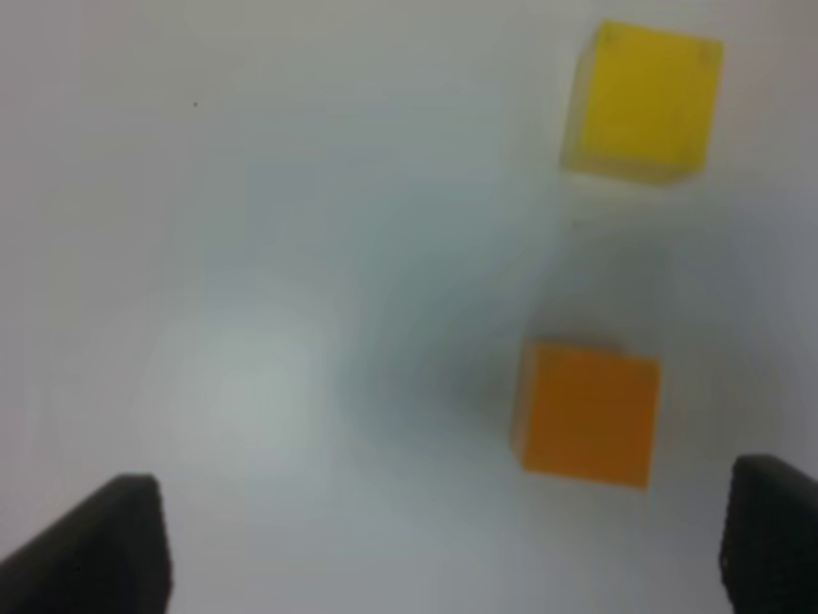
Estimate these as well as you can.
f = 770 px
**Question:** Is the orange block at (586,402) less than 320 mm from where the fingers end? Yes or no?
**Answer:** Yes.

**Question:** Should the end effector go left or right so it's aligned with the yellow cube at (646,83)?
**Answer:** Right.

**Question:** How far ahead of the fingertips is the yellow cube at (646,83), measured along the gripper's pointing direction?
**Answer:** 6.3 in.

